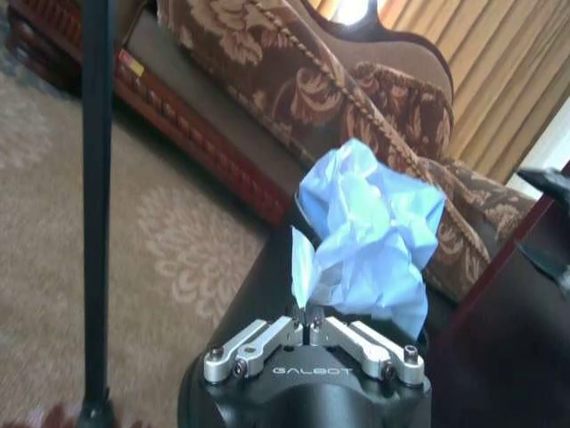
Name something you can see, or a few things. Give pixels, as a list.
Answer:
- garbage bag [370, 227]

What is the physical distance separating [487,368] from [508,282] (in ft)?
0.493

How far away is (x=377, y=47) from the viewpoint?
171.6 centimetres

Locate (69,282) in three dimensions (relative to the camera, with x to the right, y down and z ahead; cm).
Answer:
(-31.0, 6.9, 40.5)

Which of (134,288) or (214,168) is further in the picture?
(214,168)

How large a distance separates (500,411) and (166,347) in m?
0.623

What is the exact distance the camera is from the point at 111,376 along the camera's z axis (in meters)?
0.365

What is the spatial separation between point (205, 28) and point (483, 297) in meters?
0.781

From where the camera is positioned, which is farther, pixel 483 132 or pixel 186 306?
pixel 483 132

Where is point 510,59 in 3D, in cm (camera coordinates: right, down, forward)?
(194.7, -103.9, 252.8)

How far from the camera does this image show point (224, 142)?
2.662 feet

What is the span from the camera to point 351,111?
79.2 cm

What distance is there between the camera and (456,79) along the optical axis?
251.0 centimetres

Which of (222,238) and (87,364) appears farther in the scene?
(222,238)

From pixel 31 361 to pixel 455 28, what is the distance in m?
2.932

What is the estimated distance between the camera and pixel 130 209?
1.992 ft

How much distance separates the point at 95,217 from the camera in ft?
0.841

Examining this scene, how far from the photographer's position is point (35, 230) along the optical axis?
42.1cm
